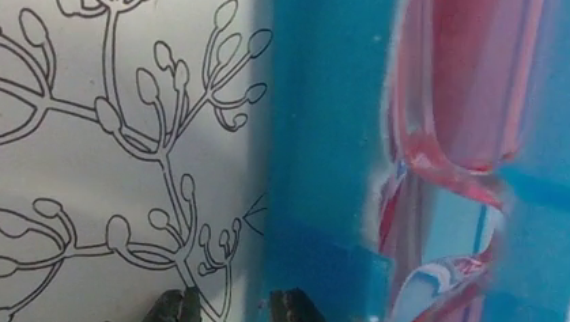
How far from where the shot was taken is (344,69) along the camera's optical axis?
0.302 feet

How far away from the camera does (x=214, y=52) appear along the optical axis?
0.09 meters

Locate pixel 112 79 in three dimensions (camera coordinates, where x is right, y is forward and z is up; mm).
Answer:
(-23, 75, 11)

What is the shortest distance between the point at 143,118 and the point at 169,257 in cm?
2.5

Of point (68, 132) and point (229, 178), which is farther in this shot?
point (229, 178)

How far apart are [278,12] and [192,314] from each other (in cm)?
5.0

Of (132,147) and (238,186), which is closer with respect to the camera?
(132,147)

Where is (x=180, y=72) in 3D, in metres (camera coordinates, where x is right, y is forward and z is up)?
(-0.015, 0.084, 0.013)

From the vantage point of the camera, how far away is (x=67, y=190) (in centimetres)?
7.4

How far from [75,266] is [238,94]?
0.120 feet

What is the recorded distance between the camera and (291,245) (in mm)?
105

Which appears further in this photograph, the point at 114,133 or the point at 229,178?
the point at 229,178

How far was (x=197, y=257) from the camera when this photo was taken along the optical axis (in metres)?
0.10

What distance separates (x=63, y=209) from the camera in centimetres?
7.5

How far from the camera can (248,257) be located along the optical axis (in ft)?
0.36

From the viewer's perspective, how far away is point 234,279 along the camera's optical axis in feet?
0.36

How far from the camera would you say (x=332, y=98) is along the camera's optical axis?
9.3cm

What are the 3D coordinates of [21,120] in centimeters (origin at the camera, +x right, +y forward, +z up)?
(-3.1, 6.6, 0.5)

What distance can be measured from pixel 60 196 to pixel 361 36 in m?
0.05

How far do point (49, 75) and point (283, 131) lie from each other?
44mm

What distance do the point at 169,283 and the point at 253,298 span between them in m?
0.03
